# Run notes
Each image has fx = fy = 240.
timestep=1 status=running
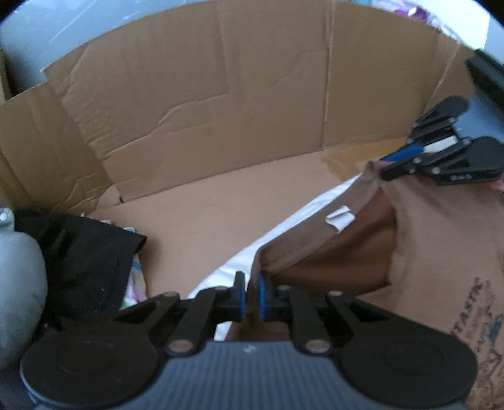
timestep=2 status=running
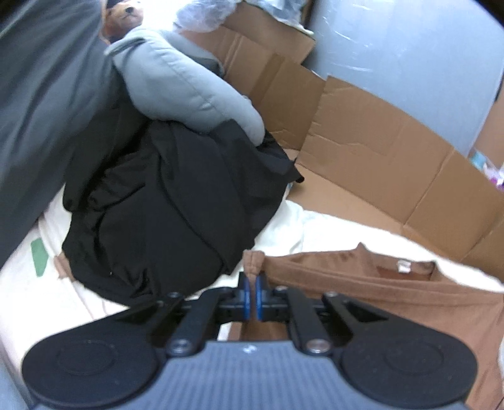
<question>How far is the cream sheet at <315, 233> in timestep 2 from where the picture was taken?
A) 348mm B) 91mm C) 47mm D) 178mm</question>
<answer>A</answer>
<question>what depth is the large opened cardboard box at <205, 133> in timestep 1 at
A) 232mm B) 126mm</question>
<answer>A</answer>
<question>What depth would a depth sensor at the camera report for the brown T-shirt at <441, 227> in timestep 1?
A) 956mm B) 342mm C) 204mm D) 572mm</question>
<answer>C</answer>
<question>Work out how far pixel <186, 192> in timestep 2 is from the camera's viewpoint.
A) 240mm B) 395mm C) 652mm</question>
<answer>A</answer>
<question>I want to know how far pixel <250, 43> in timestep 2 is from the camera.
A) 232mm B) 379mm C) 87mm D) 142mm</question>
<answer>B</answer>
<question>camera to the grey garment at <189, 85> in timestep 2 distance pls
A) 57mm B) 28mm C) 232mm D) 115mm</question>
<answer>C</answer>
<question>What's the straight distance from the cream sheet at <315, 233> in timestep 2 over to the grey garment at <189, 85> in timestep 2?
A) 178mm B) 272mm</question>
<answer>B</answer>
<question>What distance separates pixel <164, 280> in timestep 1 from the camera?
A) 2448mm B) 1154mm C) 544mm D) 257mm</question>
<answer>D</answer>
